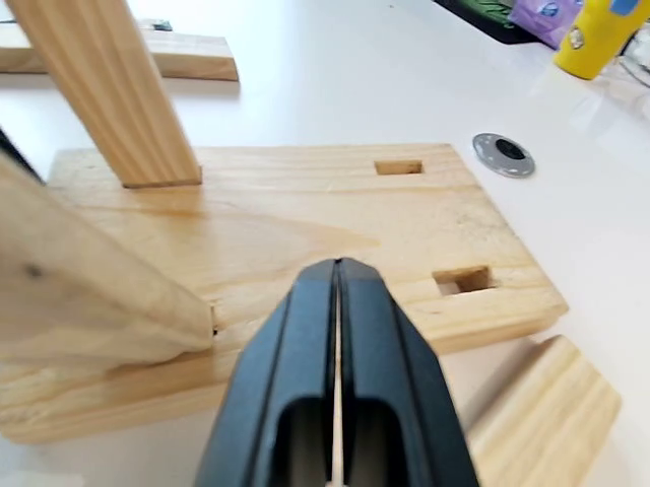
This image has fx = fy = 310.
Tell me the distance from the viewpoint to the board @ (304, 218). Round it. Write numbers in words. Answer: sixteen centimetres
Give me the range from the camera to point (267, 205). Round it. Write numbers in words. Answer: sixteen centimetres
Give me the range from the camera to point (170, 16). Round it. Write numbers in words. Answer: thirty centimetres
What is the distance between the camera and point (259, 219)? Round it. Write numbers in words. Answer: fifteen centimetres
